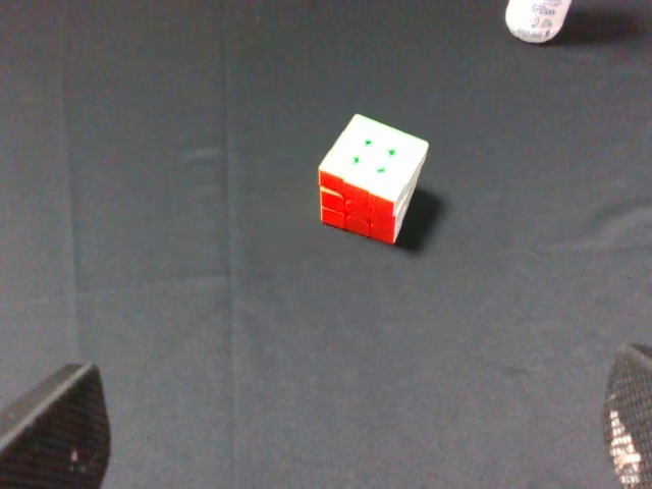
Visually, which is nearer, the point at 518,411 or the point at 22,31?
the point at 518,411

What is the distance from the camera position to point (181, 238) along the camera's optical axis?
0.382 meters

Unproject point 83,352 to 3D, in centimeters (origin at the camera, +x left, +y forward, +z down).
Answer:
(13.2, 33.2, 5.6)

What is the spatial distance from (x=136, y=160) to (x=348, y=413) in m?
0.223

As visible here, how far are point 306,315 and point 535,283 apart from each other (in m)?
0.139

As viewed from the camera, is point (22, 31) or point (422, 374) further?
point (22, 31)

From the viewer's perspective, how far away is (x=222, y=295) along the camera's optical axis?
35.9 cm

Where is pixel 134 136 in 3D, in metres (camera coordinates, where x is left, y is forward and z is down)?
(0.135, 0.429, -0.077)

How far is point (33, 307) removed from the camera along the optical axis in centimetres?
34.5

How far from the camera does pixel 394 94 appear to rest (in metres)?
0.467

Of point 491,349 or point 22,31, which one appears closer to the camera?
point 491,349

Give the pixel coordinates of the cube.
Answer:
(372,178)

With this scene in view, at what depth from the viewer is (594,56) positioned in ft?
1.658

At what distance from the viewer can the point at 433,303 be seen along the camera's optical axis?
36.3 cm

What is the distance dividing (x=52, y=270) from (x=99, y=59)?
191 millimetres

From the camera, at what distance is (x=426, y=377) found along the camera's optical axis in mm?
333

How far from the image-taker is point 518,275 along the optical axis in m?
0.375

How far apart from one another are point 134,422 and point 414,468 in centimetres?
14.2
